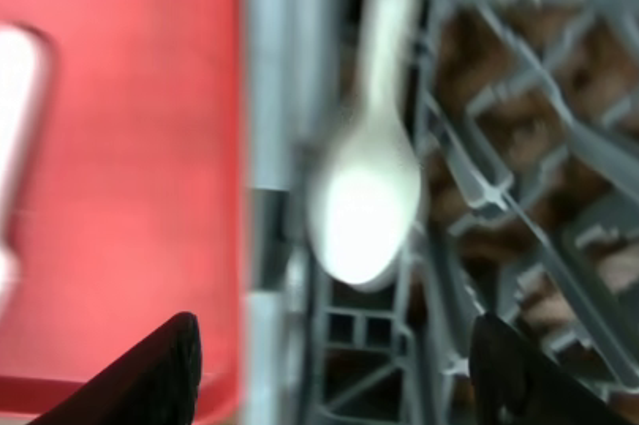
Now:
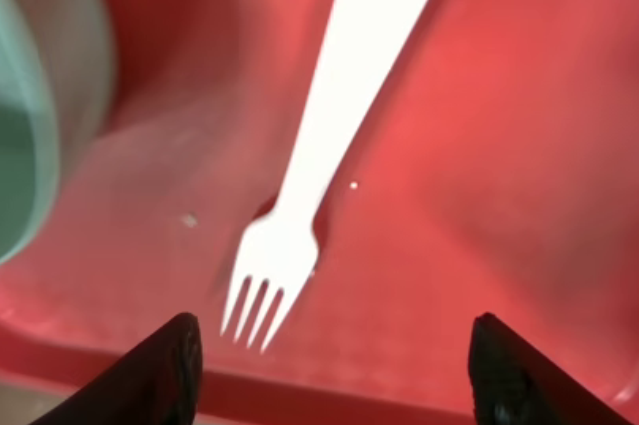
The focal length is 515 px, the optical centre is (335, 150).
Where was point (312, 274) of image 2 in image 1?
[5, 279]
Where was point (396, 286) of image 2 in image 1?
[64, 281]
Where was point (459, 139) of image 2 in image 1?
[72, 174]
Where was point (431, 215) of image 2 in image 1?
[70, 226]
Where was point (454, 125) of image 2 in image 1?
[67, 165]
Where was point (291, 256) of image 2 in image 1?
out of view
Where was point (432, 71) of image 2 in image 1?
[46, 134]
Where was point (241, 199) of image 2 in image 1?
out of view
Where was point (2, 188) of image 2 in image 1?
out of view
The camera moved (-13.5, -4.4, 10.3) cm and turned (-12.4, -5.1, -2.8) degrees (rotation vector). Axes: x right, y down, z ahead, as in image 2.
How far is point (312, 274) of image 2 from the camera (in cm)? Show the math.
Match in image 1: (5, 279)
Lens distortion: small
Without the rotation = (5, 279) rotated by (12.4, 5.1, 2.8) degrees = (71, 148)
Parallax in x = 71 - 312 = -241 px
Pixels from centre = 71 - 335 = -264 px
Depth = (focal length * move right - pixels from centre * move ahead) / parallax = (515 * (-13.5) - (-264) * 10.3) / (-241) = (-6952.5 - (-2719.2)) / (-241) = -4233.3 / (-241) = 17.6 cm
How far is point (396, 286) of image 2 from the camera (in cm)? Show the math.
Match in image 1: (64, 281)
Lens distortion: small
Without the rotation = (64, 281) rotated by (12.4, 5.1, 2.8) degrees = (124, 153)
Parallax in x = 124 - 396 = -272 px
Pixels from centre = 124 - 335 = -211 px
Depth = (focal length * move right - pixels from centre * move ahead) / parallax = (515 * (-13.5) - (-211) * 10.3) / (-272) = (-6952.5 - (-2173.3)) / (-272) = -4779.2 / (-272) = 17.6 cm
